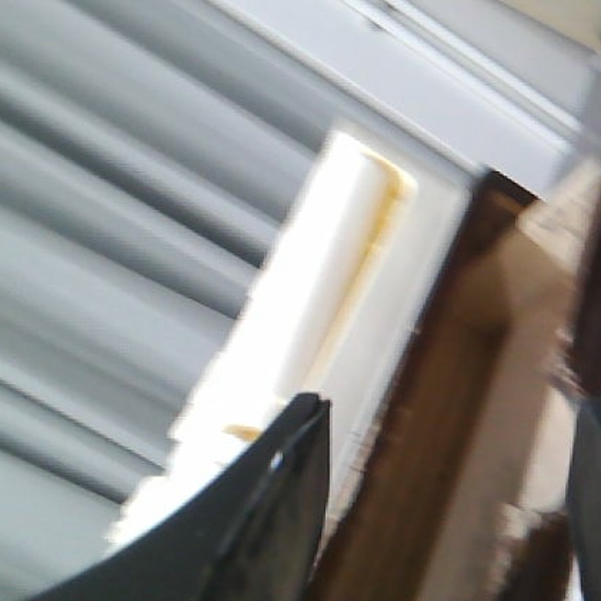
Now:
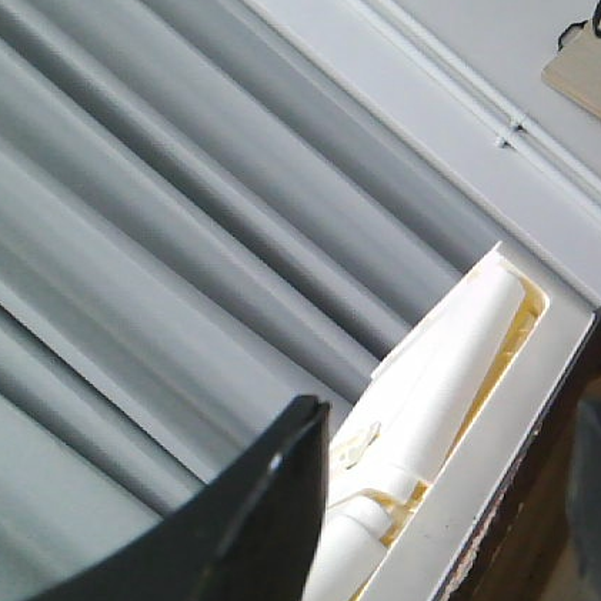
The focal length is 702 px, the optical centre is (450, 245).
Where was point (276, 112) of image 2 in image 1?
[106, 17]
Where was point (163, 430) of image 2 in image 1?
[39, 388]
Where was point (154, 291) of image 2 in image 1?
out of view
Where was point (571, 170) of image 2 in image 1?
[450, 48]
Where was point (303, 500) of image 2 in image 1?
on the gripper
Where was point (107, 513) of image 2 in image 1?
out of view
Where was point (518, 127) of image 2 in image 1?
[387, 6]
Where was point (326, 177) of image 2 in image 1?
[178, 87]
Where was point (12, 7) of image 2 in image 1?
out of view
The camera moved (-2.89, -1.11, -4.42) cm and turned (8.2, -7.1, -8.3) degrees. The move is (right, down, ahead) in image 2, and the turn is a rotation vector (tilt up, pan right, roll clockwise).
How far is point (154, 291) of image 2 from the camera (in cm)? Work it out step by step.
Match in image 1: out of view, so can't triangulate
Depth ≈ 80.7 cm
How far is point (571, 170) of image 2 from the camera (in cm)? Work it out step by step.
Match in image 1: (450, 48)
Lens distortion: small
Without the rotation = (450, 48) rotated by (-8.2, 7.1, 8.3) degrees = (557, 160)
Shift in x = 557 - 571 = -14 px
Pixels from centre = 557 - 450 = 107 px
Depth = (focal length · move right - pixels from centre · move ahead) / shift = (702 · (-2.89) - 107 · (-4.42)) / (-14) = (-2028.78 - (-472.94)) / (-14) = -1555.84 / (-14) = 111.1 cm
